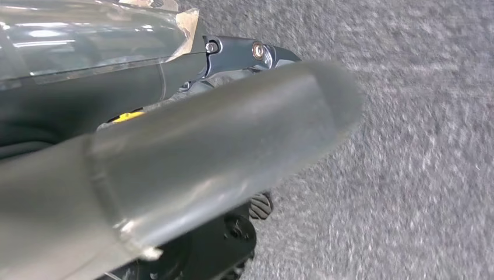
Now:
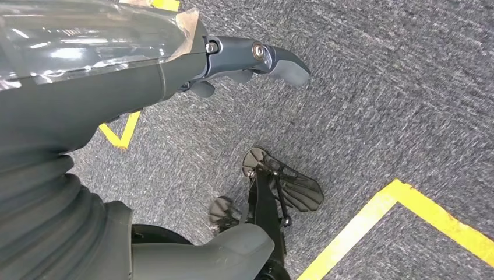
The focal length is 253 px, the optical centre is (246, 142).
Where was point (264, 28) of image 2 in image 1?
out of view
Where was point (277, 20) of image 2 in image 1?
out of view
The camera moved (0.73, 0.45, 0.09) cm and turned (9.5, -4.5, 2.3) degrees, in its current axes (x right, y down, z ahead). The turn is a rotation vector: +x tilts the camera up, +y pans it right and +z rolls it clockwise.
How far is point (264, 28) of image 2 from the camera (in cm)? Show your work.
Match in image 1: out of view, so can't triangulate
Depth by eye ~ 21.1 cm
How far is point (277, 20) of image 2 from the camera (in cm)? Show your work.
Match in image 1: out of view, so can't triangulate
Depth by eye ~ 20.5 cm
